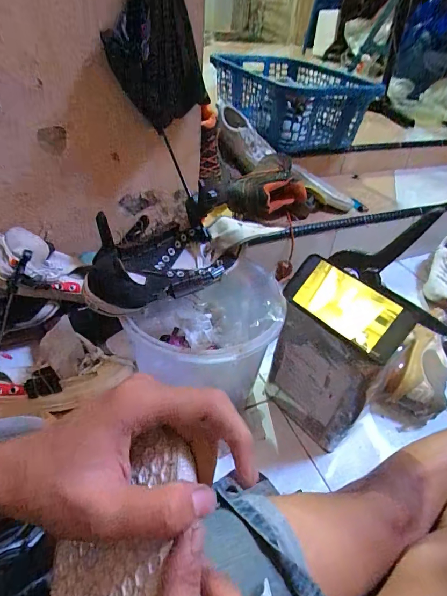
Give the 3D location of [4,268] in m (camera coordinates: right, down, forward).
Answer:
(-0.357, -0.048, 0.578)

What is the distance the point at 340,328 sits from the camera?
47.2 cm

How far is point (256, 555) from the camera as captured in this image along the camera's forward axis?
33.9 centimetres

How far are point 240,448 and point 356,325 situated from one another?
0.330m

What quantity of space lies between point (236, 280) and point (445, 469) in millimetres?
414

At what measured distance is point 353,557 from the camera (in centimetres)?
39.2

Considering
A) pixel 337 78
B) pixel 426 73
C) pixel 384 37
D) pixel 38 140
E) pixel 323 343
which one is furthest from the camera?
pixel 384 37

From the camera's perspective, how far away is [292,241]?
0.839 meters

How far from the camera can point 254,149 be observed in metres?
0.934

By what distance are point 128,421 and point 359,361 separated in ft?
1.192

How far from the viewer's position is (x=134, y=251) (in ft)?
1.704

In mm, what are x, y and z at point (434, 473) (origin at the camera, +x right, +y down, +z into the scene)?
(287, 239, 482)

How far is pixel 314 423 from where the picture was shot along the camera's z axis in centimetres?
59.5

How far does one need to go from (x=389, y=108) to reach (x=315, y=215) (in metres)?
0.964

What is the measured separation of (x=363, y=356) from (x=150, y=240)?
1.144ft

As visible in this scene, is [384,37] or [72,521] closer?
[72,521]

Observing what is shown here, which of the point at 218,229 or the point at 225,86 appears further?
the point at 225,86

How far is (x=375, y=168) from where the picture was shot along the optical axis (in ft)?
3.796

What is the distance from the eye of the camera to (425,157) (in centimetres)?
117.8

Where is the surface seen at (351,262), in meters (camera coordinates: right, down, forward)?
(0.179, -0.049, 0.499)

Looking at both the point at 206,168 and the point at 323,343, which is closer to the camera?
the point at 323,343

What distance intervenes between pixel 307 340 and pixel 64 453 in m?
0.416

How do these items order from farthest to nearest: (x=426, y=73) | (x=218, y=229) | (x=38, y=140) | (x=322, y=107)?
(x=426, y=73)
(x=322, y=107)
(x=38, y=140)
(x=218, y=229)
